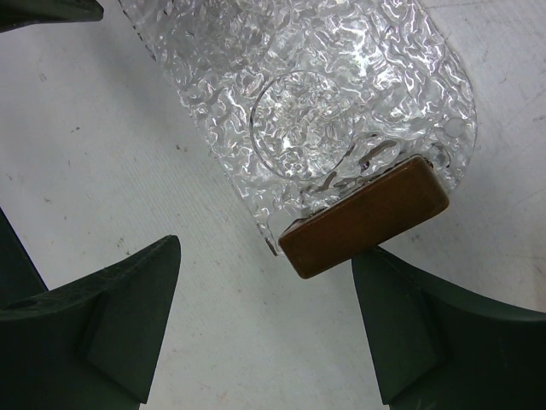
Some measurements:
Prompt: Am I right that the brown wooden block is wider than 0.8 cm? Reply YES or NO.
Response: YES

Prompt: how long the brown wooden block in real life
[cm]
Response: about 5.6 cm

